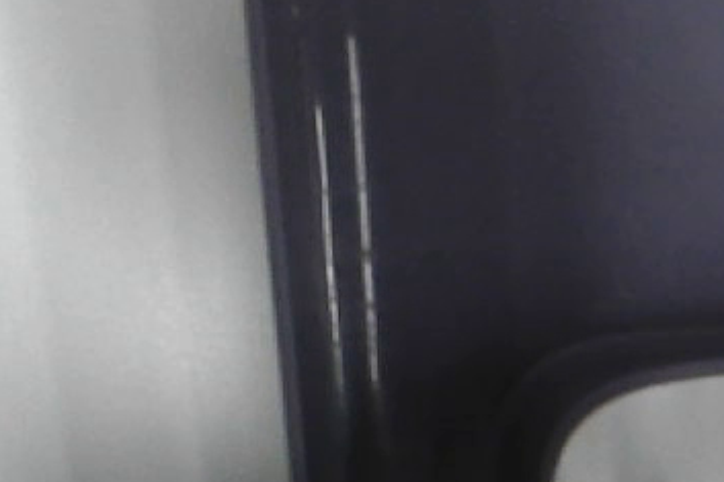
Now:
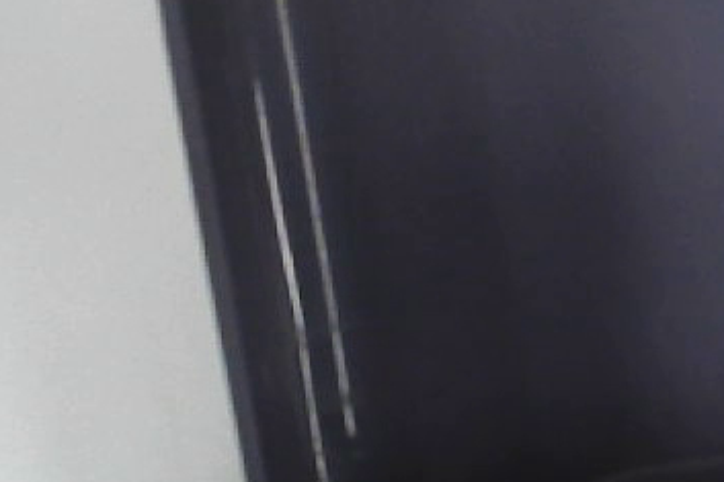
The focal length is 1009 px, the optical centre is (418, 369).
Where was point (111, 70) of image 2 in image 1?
out of view
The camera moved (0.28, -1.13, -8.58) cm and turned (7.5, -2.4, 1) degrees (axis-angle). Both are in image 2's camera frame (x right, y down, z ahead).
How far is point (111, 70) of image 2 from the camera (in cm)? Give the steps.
Match in image 1: out of view, so can't triangulate
Estimated depth ≈ 22.3 cm
